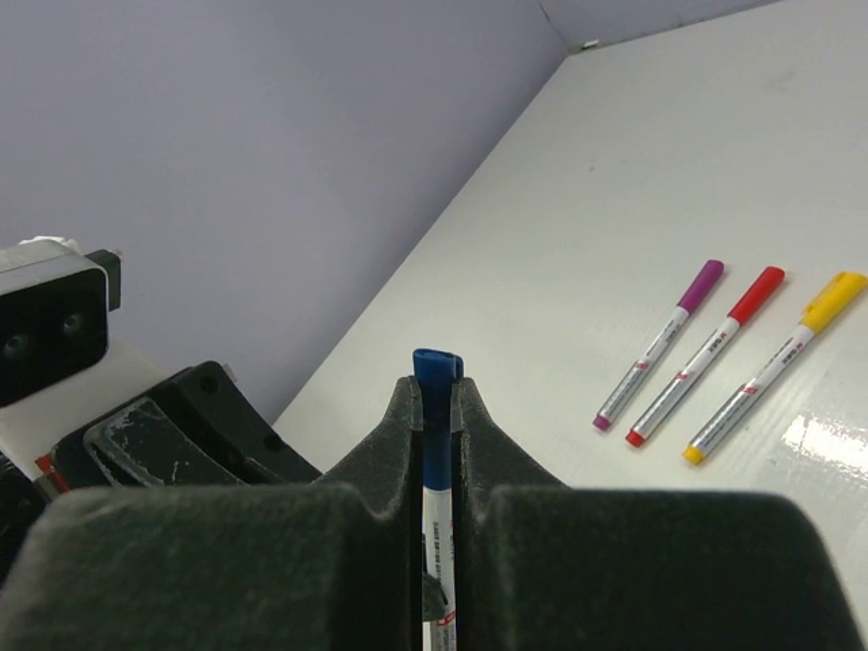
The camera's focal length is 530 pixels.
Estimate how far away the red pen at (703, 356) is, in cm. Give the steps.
True span ≈ 14.3 cm
Edge pixels: (630, 443), (779, 269)
Apparent span = √((779 − 630)² + (443 − 269)²) = 229 px
Depth = focal length × true span ÷ apparent span = 530 × 14.3 ÷ 229 = 33.1 cm
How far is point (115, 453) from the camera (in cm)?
16.1
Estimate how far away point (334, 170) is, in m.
0.70
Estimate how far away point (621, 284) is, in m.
0.43
